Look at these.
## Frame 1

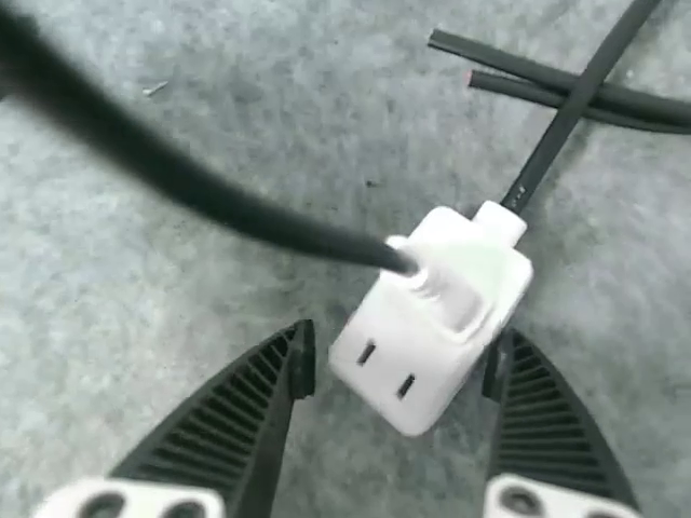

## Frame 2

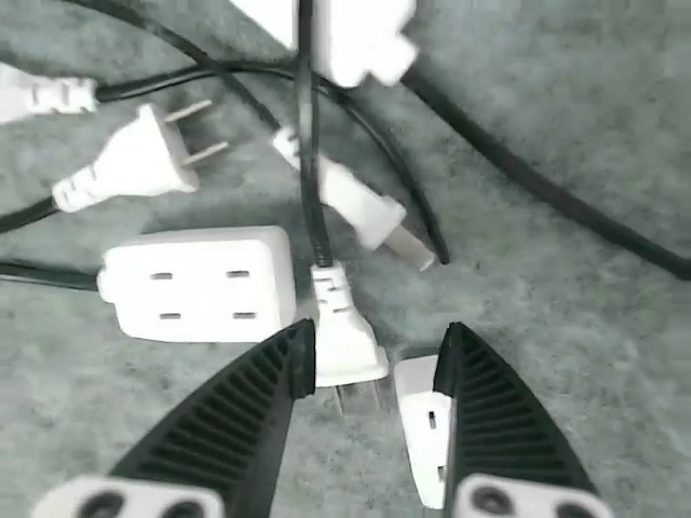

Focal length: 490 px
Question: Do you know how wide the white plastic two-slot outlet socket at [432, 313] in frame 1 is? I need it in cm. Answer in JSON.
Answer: {"value_cm": 3.0}

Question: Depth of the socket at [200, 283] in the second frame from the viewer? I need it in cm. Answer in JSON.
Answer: {"value_cm": 14.2}

